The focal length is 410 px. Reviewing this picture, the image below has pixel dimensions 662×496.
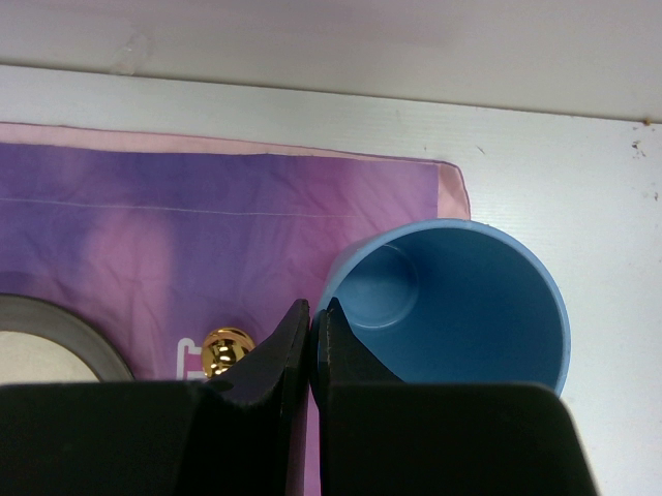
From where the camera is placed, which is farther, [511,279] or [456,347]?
[456,347]

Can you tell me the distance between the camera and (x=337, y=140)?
322 mm

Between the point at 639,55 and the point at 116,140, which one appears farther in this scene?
the point at 116,140

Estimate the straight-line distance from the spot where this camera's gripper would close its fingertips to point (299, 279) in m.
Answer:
0.159

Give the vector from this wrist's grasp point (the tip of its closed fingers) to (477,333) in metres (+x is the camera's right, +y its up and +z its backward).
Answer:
(0.068, -0.017, -0.028)

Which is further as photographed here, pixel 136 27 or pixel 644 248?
pixel 644 248

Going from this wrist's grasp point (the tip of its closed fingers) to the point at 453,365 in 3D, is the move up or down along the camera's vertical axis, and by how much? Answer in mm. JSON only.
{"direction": "down", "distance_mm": 32}

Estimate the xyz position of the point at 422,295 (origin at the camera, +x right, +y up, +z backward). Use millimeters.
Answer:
(48, -24, -219)

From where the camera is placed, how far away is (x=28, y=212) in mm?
297

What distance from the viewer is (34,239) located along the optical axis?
29.5 cm

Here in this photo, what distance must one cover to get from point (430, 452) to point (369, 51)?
282 millimetres

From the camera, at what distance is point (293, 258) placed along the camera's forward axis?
1.008 ft

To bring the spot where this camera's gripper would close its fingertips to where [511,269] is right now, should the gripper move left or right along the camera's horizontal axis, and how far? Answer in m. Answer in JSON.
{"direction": "right", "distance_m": 0.071}

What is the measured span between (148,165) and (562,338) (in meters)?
0.292

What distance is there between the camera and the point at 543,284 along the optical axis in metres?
0.139

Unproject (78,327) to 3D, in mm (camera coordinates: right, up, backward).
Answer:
(-172, -51, -273)

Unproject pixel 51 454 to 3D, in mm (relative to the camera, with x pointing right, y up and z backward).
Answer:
(-21, -15, -30)

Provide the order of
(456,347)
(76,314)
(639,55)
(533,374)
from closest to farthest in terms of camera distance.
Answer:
1. (533,374)
2. (456,347)
3. (639,55)
4. (76,314)

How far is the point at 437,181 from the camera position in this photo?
0.319m

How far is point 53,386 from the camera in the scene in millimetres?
34

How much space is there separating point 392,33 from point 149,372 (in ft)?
0.925

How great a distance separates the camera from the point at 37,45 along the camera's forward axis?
0.951 feet

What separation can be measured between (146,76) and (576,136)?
35.2 cm

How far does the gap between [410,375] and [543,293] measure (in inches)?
2.97

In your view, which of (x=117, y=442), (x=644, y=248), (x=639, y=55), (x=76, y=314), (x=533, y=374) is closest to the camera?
(x=117, y=442)

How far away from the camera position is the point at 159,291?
29.8 centimetres

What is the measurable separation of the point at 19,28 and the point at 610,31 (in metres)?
0.372
